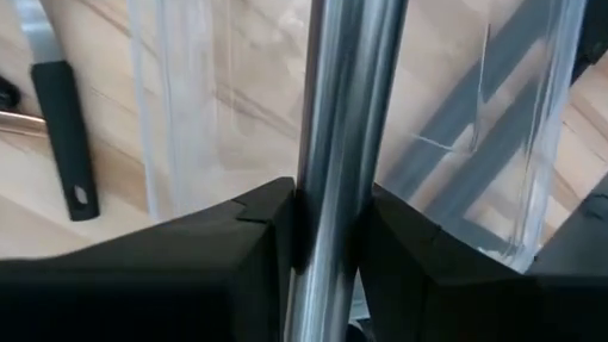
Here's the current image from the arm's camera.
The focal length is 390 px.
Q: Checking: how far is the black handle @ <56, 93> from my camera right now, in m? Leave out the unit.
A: 0.267
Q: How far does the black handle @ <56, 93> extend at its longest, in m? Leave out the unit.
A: 0.117
